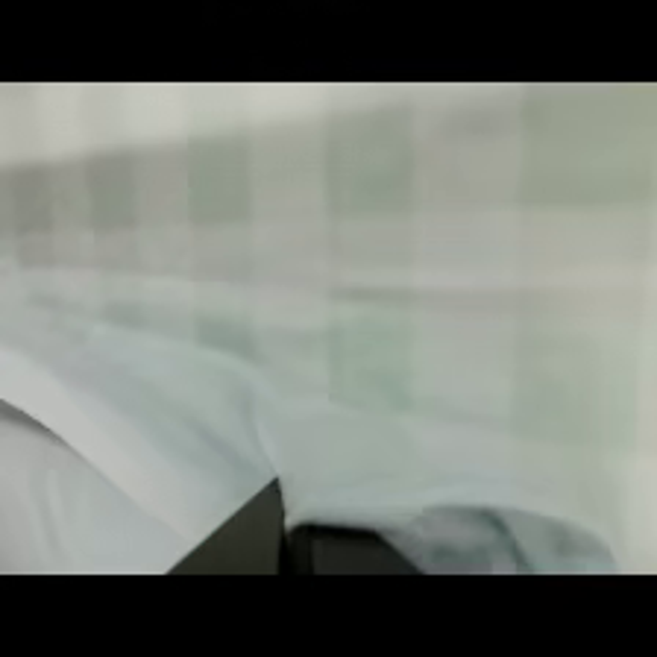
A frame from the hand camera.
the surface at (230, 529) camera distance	15 cm
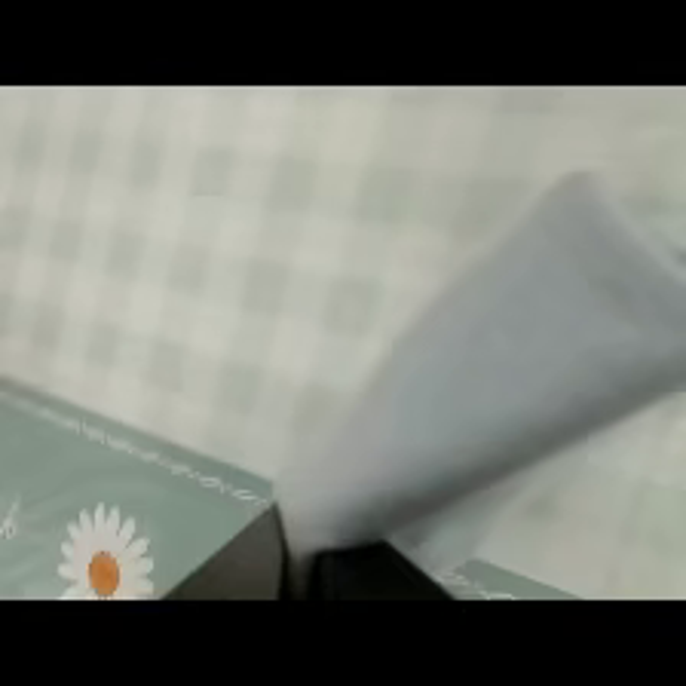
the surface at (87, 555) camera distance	67 cm
